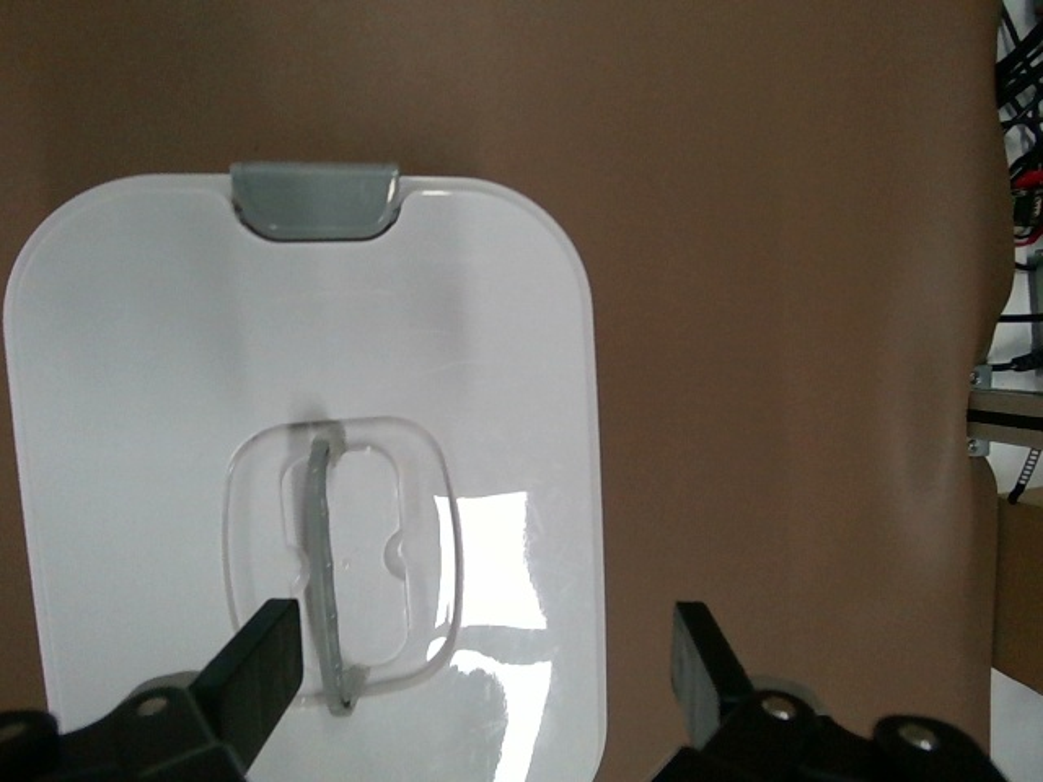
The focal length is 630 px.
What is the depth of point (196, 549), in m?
0.261
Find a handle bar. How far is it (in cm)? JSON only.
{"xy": [321, 588], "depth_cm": 27.1}
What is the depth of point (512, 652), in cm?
29.9
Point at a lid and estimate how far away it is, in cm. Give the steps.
Position in the image: (325, 375)
Edges: (20, 478), (600, 478)
Size in the image = 600 − 20 = 580 px
Actual size ≈ 23.8 cm
Distance = focal length × actual size ÷ size in the image = 630 × 23.8 ÷ 580 = 25.9 cm
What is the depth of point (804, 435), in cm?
50.4
